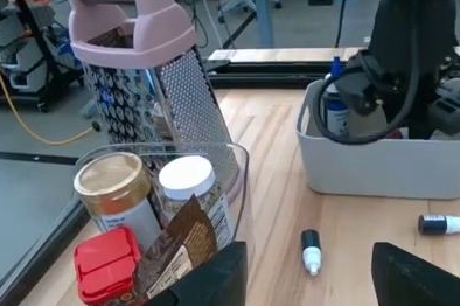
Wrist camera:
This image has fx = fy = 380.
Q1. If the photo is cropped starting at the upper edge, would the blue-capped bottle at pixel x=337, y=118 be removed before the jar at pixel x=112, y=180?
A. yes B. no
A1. A

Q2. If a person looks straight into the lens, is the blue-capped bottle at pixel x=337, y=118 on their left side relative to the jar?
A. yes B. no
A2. A

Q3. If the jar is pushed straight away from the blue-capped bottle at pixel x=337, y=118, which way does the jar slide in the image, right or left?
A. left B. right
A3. A

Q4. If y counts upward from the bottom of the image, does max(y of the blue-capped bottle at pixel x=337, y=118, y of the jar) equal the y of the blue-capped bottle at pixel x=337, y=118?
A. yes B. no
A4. A

